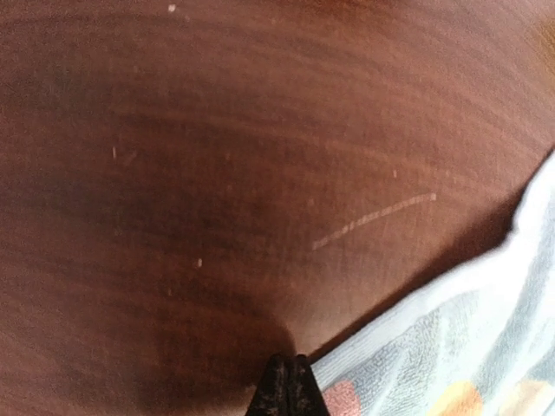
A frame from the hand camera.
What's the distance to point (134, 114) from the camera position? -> 0.081 metres
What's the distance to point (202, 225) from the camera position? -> 0.088 metres
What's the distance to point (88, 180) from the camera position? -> 0.079 metres
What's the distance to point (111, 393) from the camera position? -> 0.082 metres
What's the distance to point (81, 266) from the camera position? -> 0.079 metres
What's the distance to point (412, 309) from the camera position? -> 0.104 metres
